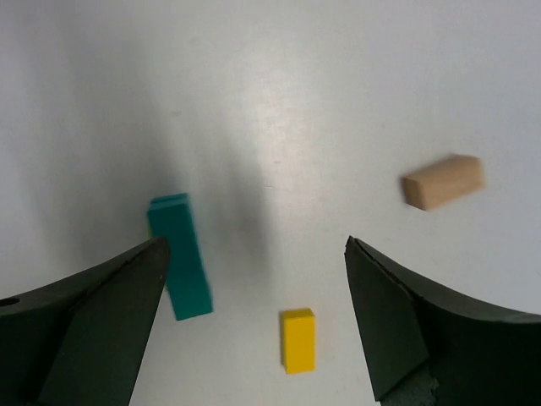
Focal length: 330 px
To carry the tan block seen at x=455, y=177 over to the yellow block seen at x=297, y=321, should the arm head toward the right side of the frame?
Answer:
No
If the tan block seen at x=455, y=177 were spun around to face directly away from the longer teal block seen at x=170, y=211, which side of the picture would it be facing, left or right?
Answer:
Right
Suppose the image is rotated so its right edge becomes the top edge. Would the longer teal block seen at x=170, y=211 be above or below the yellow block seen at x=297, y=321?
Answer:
Below
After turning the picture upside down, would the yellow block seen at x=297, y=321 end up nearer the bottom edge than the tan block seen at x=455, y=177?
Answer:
No
